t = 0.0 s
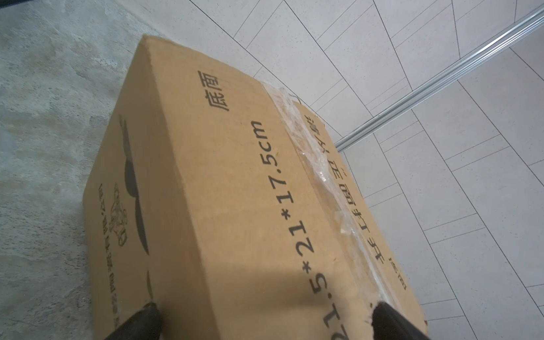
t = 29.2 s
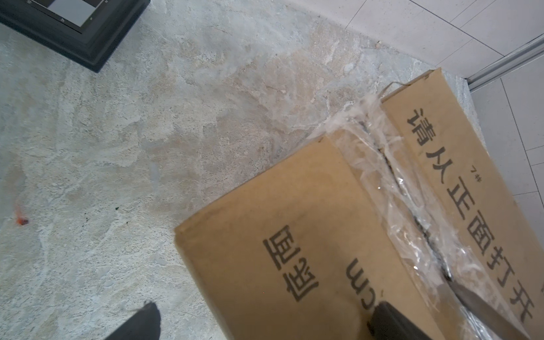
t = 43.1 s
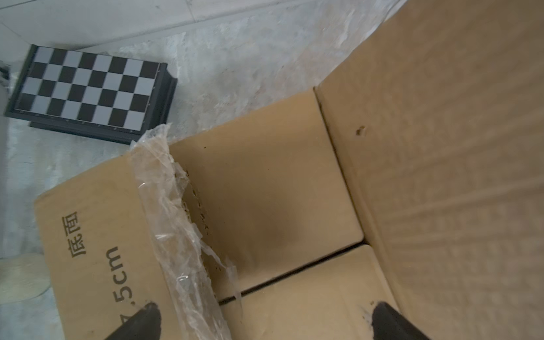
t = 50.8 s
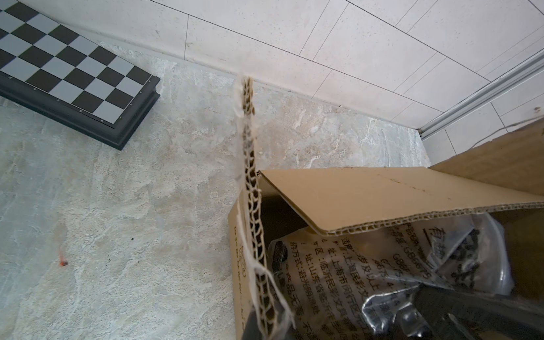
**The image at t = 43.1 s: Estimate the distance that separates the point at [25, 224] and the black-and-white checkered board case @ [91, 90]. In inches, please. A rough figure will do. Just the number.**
9

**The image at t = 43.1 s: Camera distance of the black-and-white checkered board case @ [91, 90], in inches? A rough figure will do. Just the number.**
14

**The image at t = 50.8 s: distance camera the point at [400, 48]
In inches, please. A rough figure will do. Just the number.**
21

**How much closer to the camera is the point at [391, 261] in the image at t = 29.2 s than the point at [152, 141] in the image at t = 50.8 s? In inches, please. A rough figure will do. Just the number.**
10

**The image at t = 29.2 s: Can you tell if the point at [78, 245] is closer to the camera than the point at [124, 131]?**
yes

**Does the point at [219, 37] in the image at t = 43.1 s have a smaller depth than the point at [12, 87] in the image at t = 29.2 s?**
no

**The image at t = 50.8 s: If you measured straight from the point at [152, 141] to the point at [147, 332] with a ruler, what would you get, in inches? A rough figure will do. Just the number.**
10

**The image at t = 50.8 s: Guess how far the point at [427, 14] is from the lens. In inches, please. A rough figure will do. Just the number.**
19

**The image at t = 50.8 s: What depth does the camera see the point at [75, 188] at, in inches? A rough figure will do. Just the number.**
11

